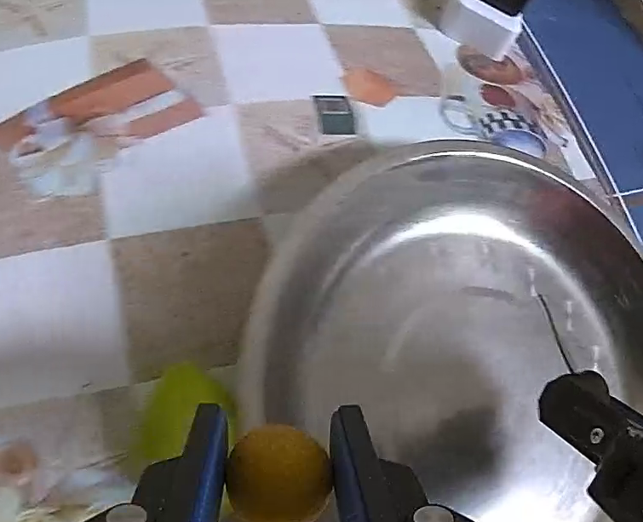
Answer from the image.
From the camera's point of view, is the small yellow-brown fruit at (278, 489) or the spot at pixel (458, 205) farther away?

the spot at pixel (458, 205)

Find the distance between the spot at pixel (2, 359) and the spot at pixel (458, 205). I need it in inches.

roughly 8.4 in

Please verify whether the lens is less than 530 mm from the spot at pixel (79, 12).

yep

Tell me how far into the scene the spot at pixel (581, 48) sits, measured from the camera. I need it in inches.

roughly 14.6 in

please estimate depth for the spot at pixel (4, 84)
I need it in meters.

roughly 0.219 m

